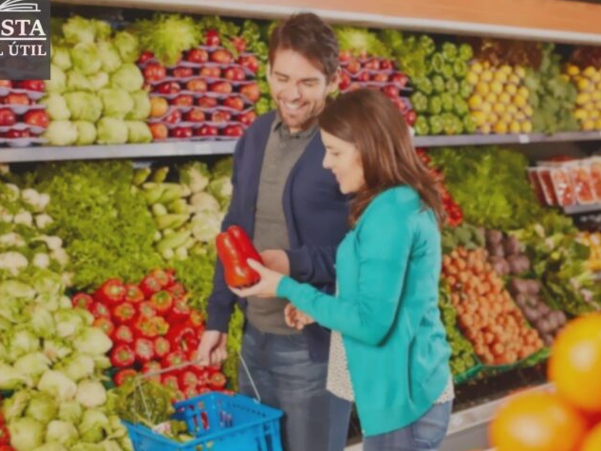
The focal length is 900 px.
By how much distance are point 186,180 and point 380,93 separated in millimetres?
1714

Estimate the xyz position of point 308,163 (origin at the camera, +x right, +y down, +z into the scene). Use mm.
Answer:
(21, -169, 2464)

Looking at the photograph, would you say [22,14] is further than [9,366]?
No

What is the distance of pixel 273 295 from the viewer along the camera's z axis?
236 centimetres

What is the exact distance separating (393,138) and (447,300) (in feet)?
6.89

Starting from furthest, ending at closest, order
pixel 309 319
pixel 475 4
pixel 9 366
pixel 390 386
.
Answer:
1. pixel 475 4
2. pixel 9 366
3. pixel 309 319
4. pixel 390 386

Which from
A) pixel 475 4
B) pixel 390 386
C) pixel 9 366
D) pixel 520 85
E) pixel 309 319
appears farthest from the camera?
pixel 520 85

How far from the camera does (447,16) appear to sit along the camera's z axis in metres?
3.88

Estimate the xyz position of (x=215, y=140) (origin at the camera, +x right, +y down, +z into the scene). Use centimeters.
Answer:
(-33, -32, 346)

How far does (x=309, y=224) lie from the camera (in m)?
2.48

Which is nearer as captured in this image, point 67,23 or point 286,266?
point 286,266

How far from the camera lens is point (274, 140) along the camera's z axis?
2589mm

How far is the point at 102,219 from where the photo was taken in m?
3.27

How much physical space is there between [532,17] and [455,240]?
111 centimetres

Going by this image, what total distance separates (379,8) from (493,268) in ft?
4.81

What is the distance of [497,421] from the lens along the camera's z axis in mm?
924

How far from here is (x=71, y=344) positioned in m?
3.07

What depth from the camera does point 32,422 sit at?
9.24ft

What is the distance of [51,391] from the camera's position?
2.93 meters

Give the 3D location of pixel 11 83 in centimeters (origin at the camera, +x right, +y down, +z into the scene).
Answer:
(-96, -48, 305)

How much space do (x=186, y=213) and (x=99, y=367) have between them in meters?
0.78

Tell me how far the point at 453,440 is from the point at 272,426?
136 cm

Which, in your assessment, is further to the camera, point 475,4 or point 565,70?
point 565,70
